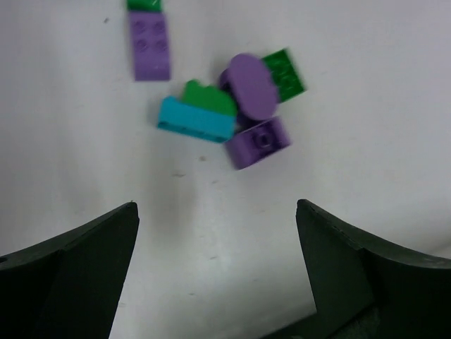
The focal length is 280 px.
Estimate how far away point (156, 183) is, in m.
0.248
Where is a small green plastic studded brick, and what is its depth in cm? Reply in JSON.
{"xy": [285, 78], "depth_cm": 27.4}
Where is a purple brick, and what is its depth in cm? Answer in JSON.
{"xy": [148, 26], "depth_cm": 23.7}
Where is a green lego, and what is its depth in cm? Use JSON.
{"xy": [208, 98], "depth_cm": 23.7}
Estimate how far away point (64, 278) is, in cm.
8.1
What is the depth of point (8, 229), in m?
0.211
